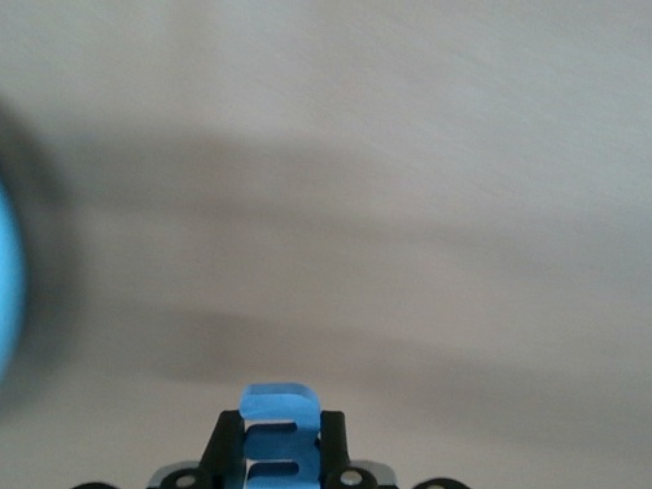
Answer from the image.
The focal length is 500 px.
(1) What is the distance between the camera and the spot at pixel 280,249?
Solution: 22.7 centimetres.
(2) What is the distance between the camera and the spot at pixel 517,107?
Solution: 21.3 centimetres.
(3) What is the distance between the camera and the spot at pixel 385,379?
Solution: 24.2 centimetres.
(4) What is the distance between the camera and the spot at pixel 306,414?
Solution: 14.7 centimetres.
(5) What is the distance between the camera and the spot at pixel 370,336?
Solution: 23.7 centimetres.
